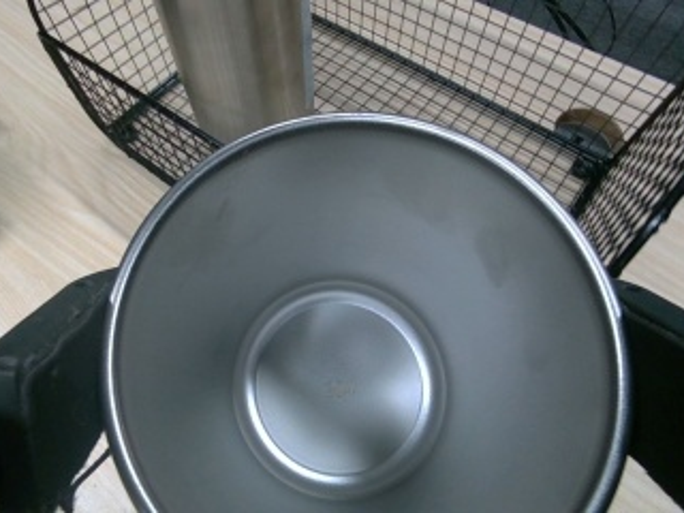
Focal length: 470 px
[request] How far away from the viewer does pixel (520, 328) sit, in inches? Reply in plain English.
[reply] Pixel (520, 328) lies at roughly 3.5 in from the camera.
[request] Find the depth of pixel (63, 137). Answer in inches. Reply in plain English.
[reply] Measured from the camera, pixel (63, 137) is 14.0 in away.
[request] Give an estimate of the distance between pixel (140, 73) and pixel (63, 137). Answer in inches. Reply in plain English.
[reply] The distance from pixel (140, 73) to pixel (63, 137) is 3.4 in.
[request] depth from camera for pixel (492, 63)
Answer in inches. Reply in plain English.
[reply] The range from the camera to pixel (492, 63) is 15.7 in.
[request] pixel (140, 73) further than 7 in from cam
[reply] yep
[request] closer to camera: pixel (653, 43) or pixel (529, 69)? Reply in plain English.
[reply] For pixel (653, 43) versus pixel (529, 69), closer to the camera is pixel (529, 69).
